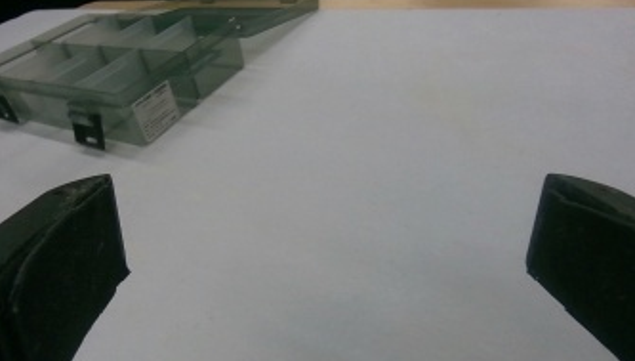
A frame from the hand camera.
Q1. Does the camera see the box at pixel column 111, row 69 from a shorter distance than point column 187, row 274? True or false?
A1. False.

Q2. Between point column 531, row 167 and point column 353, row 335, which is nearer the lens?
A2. Point column 353, row 335.

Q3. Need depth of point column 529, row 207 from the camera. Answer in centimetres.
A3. 19.3 cm.

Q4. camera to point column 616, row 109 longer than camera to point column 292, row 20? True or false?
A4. False.

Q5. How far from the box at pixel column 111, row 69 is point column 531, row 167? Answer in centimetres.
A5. 27.8 cm.

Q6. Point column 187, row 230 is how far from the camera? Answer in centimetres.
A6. 20.8 cm.

